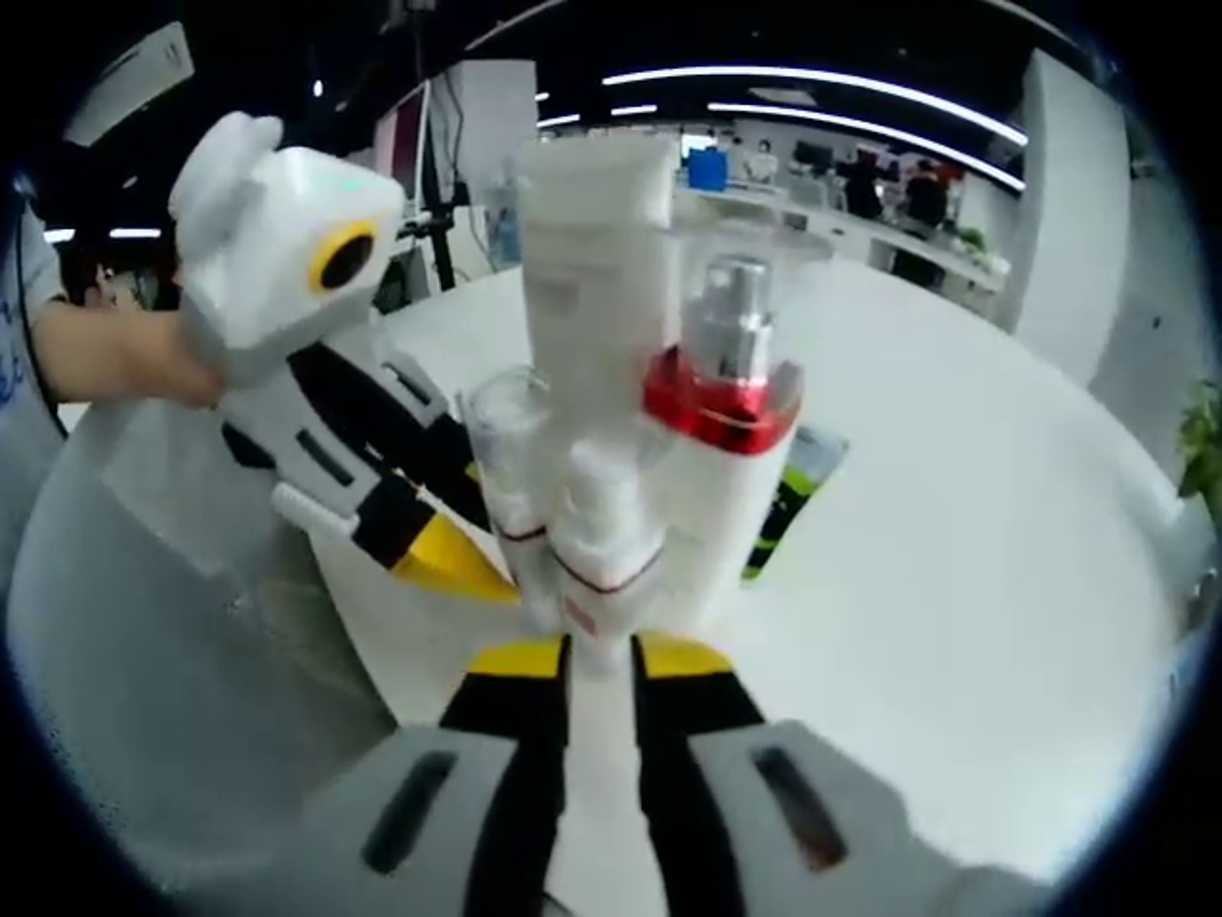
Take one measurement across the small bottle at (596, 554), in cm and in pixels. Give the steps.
Physical size ≈ 3.0 cm
Opposite edges: (559, 562), (664, 542)
Size in the image = √((664 - 559)² + (562 - 542)²) = 107 px
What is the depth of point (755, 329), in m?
0.079
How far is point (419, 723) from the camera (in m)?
0.134
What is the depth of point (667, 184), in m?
0.078
